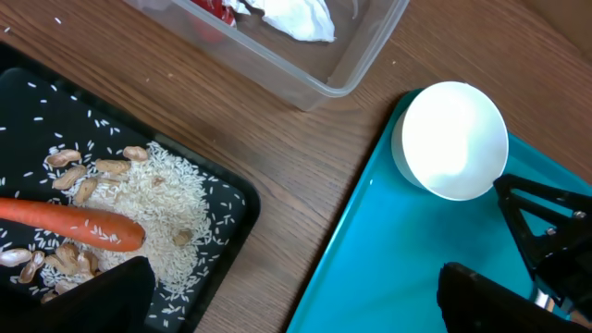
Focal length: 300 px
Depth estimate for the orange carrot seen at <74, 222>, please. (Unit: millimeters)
251

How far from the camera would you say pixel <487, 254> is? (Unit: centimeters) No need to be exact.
35

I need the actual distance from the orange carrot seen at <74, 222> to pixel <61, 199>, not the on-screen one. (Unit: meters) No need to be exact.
0.03

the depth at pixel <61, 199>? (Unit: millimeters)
266

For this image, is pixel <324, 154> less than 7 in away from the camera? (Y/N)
N.

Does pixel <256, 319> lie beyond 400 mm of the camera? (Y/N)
N.

